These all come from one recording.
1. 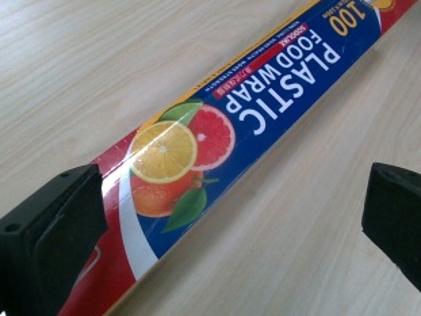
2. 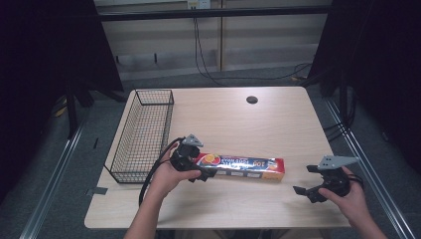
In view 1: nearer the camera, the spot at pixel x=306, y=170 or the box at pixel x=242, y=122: The box at pixel x=242, y=122.
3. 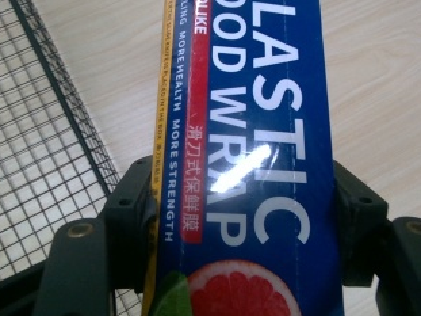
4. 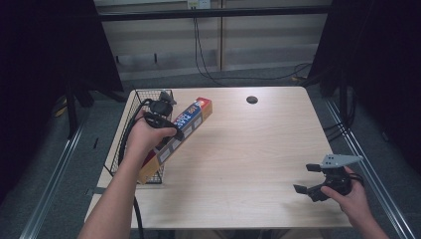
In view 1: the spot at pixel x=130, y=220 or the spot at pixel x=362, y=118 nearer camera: The spot at pixel x=130, y=220.
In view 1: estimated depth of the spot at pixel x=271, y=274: 17 centimeters.
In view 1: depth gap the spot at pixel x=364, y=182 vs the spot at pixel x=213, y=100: 7 centimeters.
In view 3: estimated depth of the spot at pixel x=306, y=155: 8 centimeters.
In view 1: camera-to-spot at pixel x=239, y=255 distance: 18 centimeters.
